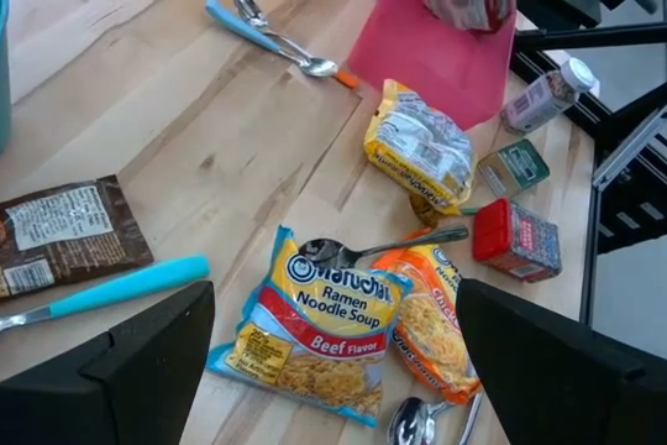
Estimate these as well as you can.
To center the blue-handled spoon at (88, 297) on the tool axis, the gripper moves 15.2 centimetres to the left and 8.0 centimetres down.
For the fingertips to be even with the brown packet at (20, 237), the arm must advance 14.3 centimetres.
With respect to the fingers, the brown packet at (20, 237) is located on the left.
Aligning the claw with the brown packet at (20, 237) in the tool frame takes 19.4 centimetres to the left and 4.0 centimetres down.
